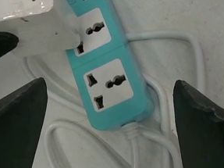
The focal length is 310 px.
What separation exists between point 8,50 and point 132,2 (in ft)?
0.41

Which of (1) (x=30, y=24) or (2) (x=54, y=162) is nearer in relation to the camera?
(1) (x=30, y=24)

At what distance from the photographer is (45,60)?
329 millimetres

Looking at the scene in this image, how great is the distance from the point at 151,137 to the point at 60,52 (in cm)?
13.1

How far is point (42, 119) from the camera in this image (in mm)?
152

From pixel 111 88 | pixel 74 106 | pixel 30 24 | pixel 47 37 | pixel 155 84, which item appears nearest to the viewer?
pixel 30 24

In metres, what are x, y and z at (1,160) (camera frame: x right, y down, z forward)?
(-0.035, 0.024, 0.101)

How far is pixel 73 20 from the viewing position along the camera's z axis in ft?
0.75

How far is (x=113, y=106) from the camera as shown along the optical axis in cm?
24.1

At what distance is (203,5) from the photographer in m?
0.25

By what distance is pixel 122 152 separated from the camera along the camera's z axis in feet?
0.95

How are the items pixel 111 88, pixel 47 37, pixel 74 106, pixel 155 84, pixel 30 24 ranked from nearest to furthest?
pixel 30 24, pixel 47 37, pixel 111 88, pixel 155 84, pixel 74 106

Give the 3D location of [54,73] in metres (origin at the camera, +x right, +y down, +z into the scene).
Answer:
(-0.061, -0.012, 0.324)

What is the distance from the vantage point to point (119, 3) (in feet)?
0.94

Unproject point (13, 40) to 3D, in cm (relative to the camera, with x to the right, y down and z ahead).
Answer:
(-6.7, -3.0, 21.0)

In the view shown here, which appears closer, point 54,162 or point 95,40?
point 95,40

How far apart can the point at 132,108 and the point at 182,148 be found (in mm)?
103

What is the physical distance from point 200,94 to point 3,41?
140 mm

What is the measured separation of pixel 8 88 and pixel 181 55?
20.4 centimetres

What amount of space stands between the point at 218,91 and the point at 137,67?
69 mm

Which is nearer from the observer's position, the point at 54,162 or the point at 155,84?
the point at 155,84

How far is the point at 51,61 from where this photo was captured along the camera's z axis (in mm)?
326

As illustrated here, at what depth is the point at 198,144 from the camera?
4.12 inches
